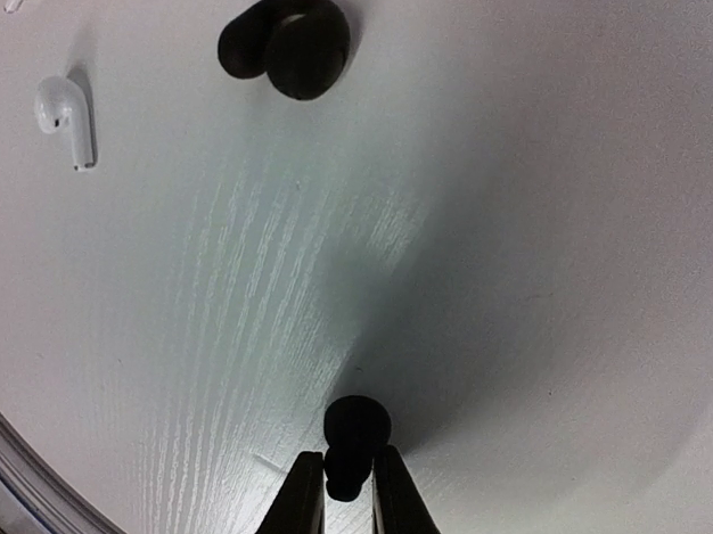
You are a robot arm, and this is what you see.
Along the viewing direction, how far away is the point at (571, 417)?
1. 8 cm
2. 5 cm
1.
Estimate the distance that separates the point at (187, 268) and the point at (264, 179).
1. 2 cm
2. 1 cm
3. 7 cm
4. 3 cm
4.
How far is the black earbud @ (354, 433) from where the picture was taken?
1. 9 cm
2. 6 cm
1.
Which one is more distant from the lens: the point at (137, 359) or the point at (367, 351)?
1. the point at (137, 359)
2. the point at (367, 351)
1.
